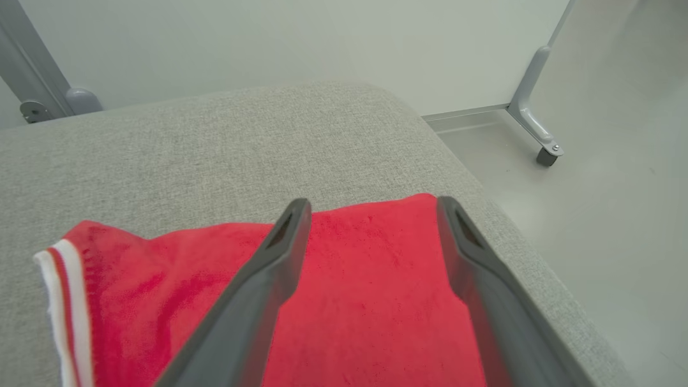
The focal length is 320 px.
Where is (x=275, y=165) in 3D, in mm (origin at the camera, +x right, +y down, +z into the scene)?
(-52, -22, 246)

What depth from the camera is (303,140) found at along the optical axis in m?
0.270

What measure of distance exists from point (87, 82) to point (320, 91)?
0.426 m

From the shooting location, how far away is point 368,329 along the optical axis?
145mm

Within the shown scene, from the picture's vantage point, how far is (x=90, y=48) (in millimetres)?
471

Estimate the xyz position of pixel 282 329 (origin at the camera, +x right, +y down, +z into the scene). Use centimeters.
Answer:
(-2.7, 6.0, 14.2)

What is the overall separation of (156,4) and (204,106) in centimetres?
29.3

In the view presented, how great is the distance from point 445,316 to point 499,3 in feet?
2.388

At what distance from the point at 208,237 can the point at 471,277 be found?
0.141 meters

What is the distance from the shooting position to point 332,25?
0.564 meters

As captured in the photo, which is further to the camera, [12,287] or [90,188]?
[90,188]

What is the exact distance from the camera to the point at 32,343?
0.153 m

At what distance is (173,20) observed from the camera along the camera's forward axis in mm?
479

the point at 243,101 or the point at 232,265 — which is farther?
the point at 243,101

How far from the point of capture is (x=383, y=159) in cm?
26.4

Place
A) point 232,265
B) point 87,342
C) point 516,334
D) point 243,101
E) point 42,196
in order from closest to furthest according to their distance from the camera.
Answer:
1. point 516,334
2. point 87,342
3. point 232,265
4. point 42,196
5. point 243,101

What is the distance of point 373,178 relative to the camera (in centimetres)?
24.6

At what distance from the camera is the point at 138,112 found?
0.927ft

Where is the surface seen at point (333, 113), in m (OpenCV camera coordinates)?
(-0.010, -0.078, 0.306)

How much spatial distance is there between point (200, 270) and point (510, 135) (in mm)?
889

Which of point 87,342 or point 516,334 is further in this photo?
point 87,342

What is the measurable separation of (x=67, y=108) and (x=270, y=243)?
2.055 ft

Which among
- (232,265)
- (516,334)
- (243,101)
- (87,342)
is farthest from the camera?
(243,101)
